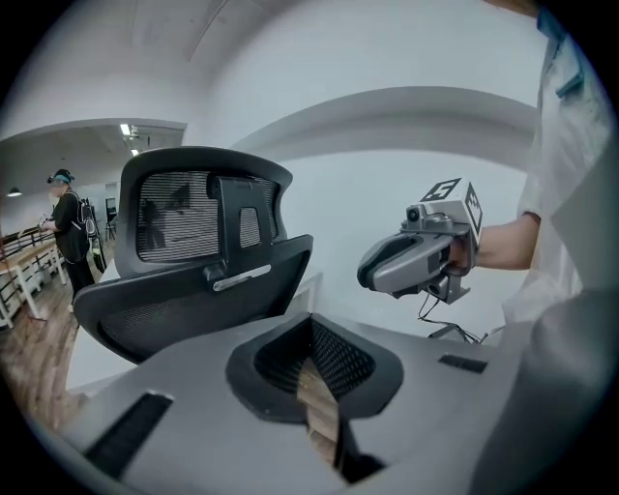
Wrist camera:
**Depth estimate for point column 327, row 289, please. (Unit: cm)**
Looks like 69.3 cm.

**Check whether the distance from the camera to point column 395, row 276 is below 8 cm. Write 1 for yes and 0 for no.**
0

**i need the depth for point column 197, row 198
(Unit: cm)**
Estimated at 15.5 cm.

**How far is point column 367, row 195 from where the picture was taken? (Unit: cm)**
About 47.1 cm.

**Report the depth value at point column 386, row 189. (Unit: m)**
Approximately 0.424 m.

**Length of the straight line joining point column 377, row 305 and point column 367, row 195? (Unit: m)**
Roughly 0.436 m in a straight line.

